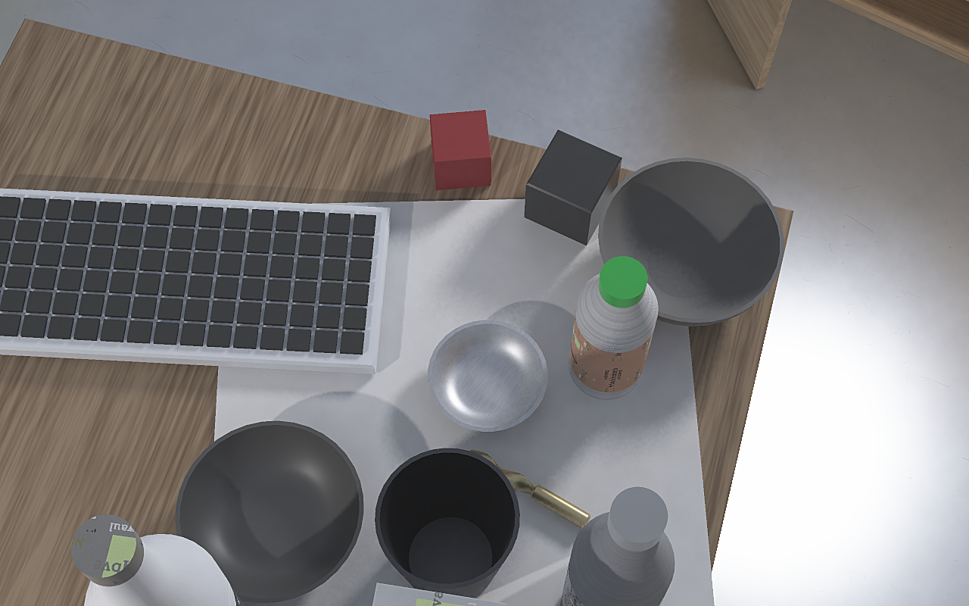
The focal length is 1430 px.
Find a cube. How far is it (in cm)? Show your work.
Location: (460, 150)
Edge pixels: (458, 112), (464, 187)
Span in pixels = √((464 − 458)² + (187 − 112)²) = 75 px
Real span ≈ 5.6 cm
Depth = focal length × real span ÷ span in pixels = 1430 × 5.6 ÷ 75 = 106.8 cm
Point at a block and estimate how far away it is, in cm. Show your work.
Location: (571, 186)
Edge pixels: (551, 229), (590, 144)
Span in pixels = √((590 − 551)² + (229 − 144)²) = 94 px
Real span ≈ 6.9 cm
Depth = focal length × real span ÷ span in pixels = 1430 × 6.9 ÷ 94 = 105.0 cm
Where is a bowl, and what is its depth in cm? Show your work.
Location: (695, 238)
Edge pixels: (631, 173), (755, 302)
Span in pixels = √((755 − 631)² + (302 − 173)²) = 179 px
Real span ≈ 12.9 cm
Depth = focal length × real span ÷ span in pixels = 1430 × 12.9 ÷ 179 = 103.1 cm
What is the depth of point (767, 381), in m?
2.040
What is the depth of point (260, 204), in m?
1.063
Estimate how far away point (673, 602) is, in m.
0.952
